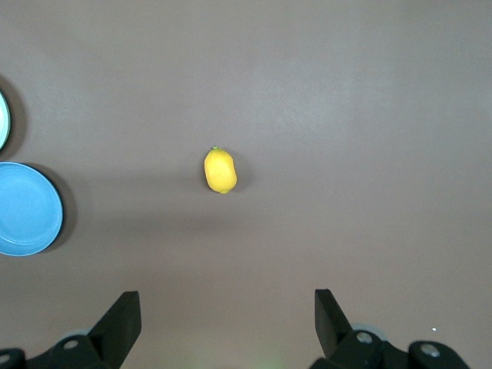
Q1. If the blue plate near [31, 211] swapped spots with whatever lies at the centre of the frame, would the centre item head left or right?
A1. left

Q2. To slide the blue plate near [31, 211] away from the centre of the photo, which side of it should I push, left or right?
A2. right

